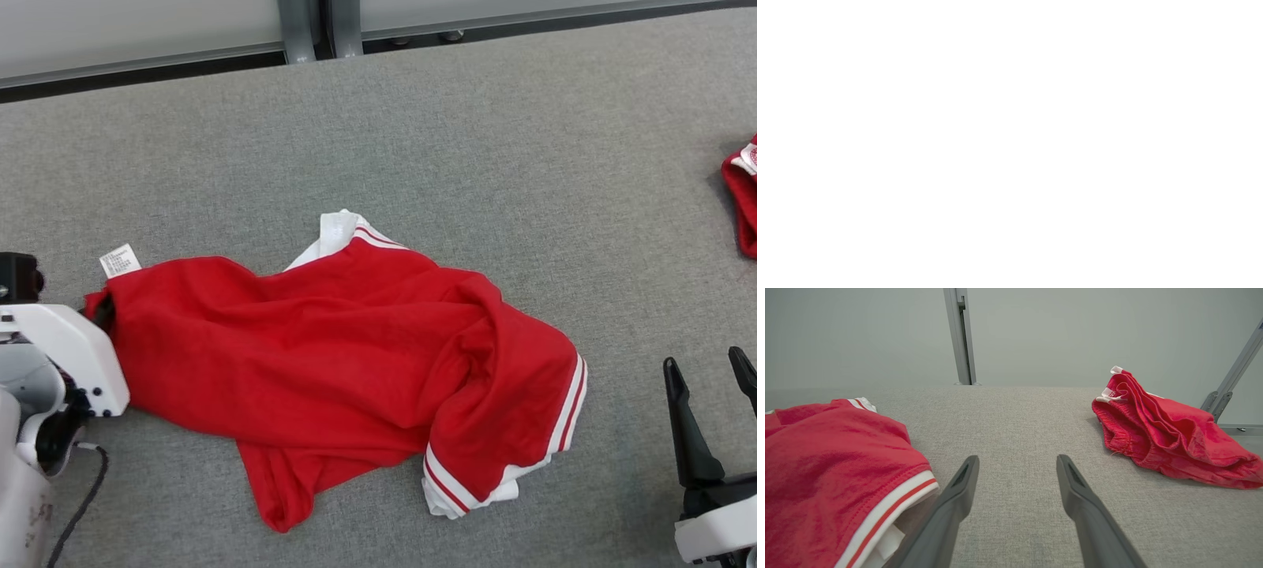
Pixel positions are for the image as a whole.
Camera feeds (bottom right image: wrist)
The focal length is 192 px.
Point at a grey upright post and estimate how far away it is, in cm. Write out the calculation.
Pixel: (959, 335)
Edges: (951, 337), (971, 335)
Apparent size = √((971 - 951)² + (337 - 335)²) = 20 px
Real size ≈ 6.6 cm
Depth = focal length · real size / apparent size = 192 · 6.6 / 20 = 63.4 cm
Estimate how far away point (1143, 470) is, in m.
0.202
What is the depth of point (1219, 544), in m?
0.146
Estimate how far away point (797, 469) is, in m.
0.103
